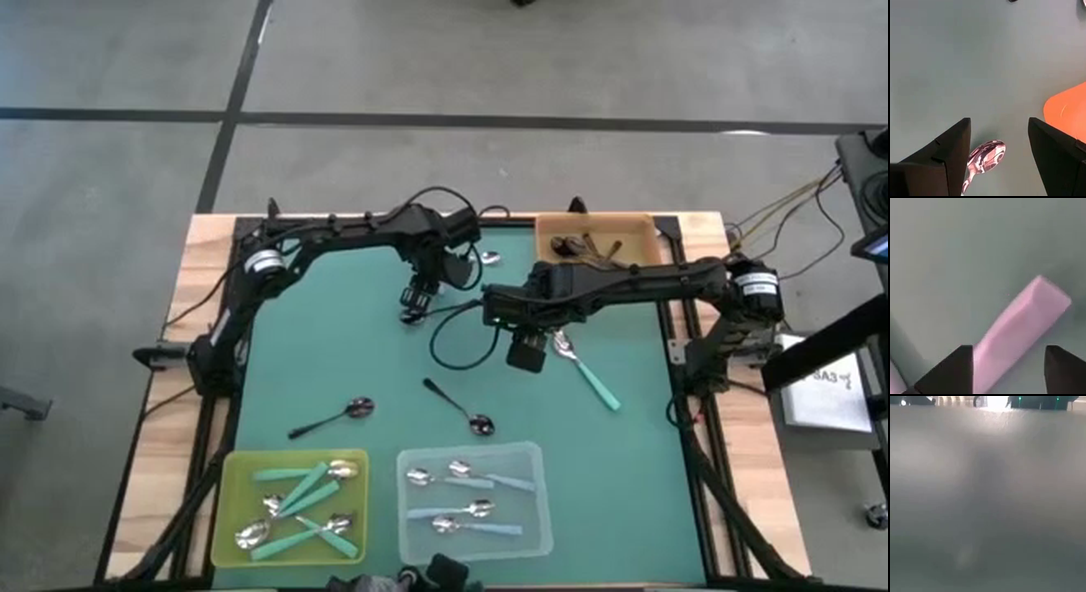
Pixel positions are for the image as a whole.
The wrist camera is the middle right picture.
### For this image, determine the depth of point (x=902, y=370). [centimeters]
Maybe 13 cm.

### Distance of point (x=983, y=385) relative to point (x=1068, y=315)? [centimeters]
Estimated: 4 cm.

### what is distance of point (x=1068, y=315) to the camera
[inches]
It's 5 in away.

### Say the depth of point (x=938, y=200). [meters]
Depth: 0.11 m.

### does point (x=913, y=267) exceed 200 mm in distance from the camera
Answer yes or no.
no

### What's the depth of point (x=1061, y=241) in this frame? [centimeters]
About 11 cm.

